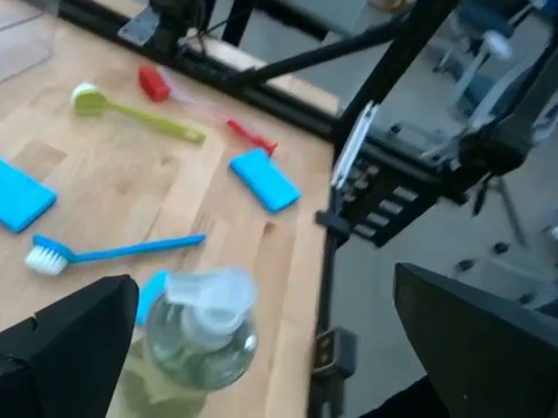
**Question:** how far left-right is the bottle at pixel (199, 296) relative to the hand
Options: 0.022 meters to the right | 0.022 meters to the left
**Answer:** 0.022 meters to the left

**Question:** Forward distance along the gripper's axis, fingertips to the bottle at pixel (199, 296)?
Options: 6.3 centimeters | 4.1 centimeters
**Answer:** 4.1 centimeters

